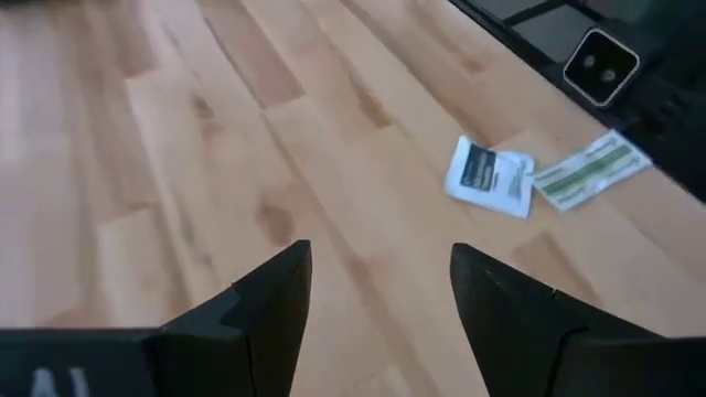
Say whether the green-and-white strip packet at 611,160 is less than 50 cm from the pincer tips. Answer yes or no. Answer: yes
